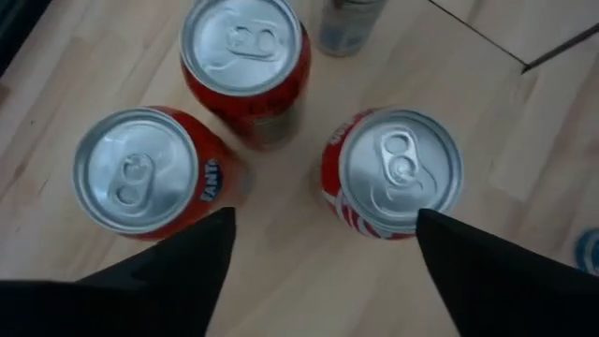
By how much, and which way, is the cola can at <398, 173> off to the side of the gripper?
3 centimeters right
I need the approach-axis distance from the fingertips to the red can at <245, 56>.
5 centimeters
Measure how far the orange can at <145, 173> is from the gripper's fingertips.
8 centimeters
Sideways adjustment for the red can at <245, 56>?
4 centimeters left
sideways offset the slim can at <346, 23> vs gripper
2 centimeters right
Along the approach direction, how far is the cola can at <398, 173> past the fingertips?
3 centimeters
Moving forward 6 centimeters along where it's aimed, does the hand stay short of the slim can at <346, 23>? Yes or no?
yes
